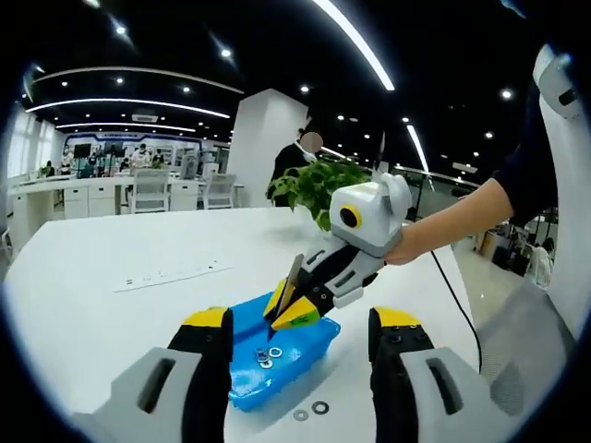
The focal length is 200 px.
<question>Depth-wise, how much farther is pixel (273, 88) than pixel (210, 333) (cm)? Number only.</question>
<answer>301</answer>
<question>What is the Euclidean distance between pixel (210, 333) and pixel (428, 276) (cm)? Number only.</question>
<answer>66</answer>
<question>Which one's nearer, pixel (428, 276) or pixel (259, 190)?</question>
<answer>pixel (428, 276)</answer>
